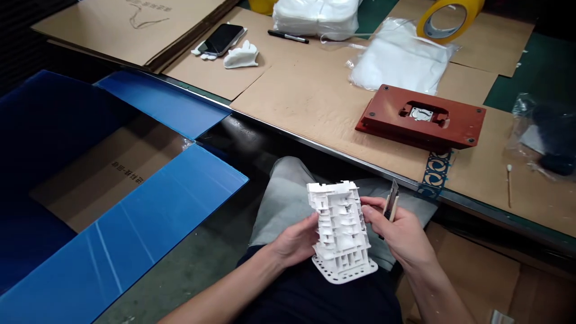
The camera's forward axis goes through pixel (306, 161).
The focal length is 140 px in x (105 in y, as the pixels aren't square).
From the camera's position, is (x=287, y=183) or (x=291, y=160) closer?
(x=287, y=183)

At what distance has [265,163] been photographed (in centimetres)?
99.4

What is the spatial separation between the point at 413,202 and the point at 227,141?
1174mm

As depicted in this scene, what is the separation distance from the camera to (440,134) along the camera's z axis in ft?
0.869

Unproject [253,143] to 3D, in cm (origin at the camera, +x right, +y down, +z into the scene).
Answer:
(-38.4, -17.4, 105.4)

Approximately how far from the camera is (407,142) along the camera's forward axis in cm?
32.4

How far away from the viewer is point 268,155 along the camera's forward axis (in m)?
1.020

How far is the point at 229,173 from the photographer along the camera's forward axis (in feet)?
1.023

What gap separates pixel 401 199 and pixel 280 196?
34.3 centimetres

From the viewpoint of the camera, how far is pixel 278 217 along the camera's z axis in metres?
0.374

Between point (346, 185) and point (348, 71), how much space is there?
1.312 ft

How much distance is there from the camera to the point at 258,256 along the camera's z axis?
23.2 centimetres

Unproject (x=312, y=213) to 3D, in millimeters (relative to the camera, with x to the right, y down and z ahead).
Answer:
(10, 106, 220)

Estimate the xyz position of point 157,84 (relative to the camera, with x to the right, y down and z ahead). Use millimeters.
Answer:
(-447, -307, 433)

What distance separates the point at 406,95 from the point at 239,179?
0.412 metres

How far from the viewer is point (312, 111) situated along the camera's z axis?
14.04 inches

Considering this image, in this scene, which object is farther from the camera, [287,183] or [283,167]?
[283,167]

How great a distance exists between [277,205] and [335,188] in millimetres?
245

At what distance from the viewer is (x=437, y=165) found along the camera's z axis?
1.031ft

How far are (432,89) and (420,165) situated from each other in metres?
0.267
